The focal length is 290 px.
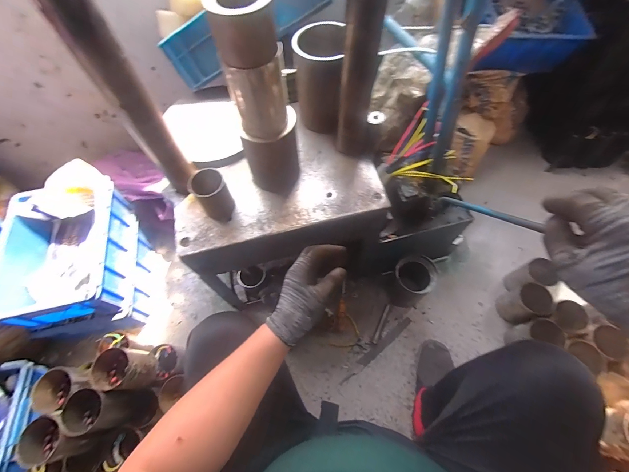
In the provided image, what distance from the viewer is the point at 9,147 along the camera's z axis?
94.7cm

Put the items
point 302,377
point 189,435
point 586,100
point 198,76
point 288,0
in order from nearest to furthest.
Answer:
point 189,435 → point 288,0 → point 198,76 → point 302,377 → point 586,100

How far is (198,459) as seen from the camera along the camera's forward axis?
358 millimetres

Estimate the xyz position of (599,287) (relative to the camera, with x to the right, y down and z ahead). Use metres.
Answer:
(0.266, 0.049, 0.274)

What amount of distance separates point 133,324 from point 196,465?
2.211ft

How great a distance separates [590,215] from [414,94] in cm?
57.8

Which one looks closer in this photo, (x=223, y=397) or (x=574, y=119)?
(x=223, y=397)

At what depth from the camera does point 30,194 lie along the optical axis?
0.842m

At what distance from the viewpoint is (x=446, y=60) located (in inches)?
21.56

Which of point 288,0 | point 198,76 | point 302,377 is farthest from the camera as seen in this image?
point 302,377

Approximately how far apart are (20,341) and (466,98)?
1551 mm

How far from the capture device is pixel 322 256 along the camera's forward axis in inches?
17.94

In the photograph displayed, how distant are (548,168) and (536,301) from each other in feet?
2.177

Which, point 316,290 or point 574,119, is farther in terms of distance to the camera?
point 574,119

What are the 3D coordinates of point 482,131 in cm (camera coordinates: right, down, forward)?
(61.3, -38.0, 107.0)

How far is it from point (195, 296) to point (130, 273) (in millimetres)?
213

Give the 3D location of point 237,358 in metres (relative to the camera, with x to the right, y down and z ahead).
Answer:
(-0.112, 0.177, 0.411)

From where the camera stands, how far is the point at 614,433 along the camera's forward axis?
60.3 cm

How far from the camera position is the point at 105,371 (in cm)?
68.8

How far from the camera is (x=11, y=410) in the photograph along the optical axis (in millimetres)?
708

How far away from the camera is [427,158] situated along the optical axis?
72.0 centimetres

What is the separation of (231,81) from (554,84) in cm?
128.0

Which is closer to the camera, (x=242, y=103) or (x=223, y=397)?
(x=223, y=397)
